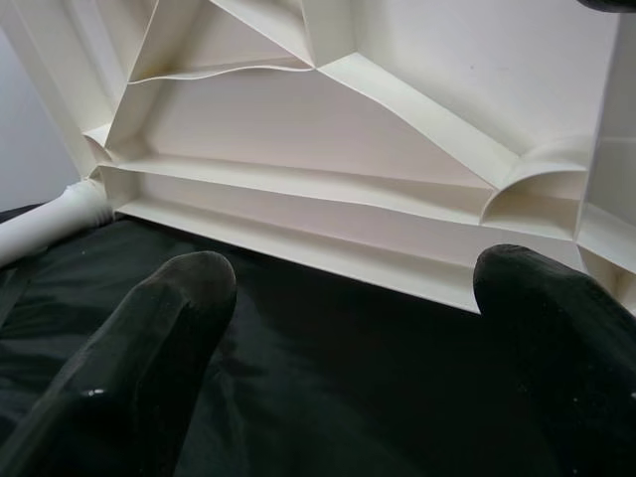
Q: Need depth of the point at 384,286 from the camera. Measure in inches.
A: about 10.2 in
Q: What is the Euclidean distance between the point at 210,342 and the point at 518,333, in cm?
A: about 6.2 cm
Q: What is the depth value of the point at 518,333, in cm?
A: about 8.1 cm
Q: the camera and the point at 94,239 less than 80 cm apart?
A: yes
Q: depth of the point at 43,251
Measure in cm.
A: about 41.7 cm
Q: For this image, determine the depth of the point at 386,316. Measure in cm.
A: about 23.7 cm
